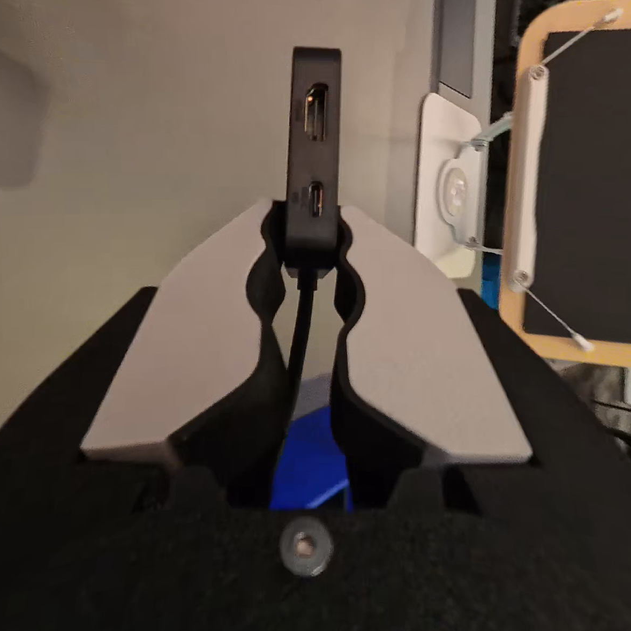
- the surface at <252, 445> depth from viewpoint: 3.0 in
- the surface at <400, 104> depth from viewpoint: 17.6 in
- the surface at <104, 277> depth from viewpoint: 10.1 in
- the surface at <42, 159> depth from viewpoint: 8.6 in
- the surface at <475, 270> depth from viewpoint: 25.2 in
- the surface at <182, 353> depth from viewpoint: 3.1 in
